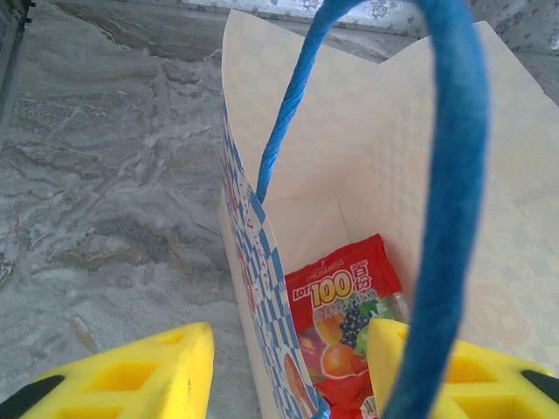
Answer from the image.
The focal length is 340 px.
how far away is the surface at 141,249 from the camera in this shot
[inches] 15.0 in
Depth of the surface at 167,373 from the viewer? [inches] 2.5 in
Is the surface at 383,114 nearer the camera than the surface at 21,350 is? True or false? true
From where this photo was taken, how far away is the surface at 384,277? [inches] 13.1 in
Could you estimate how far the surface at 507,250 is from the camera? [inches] 9.6 in
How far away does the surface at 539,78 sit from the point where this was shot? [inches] 23.8 in
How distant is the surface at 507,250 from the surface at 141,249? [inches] 13.7 in
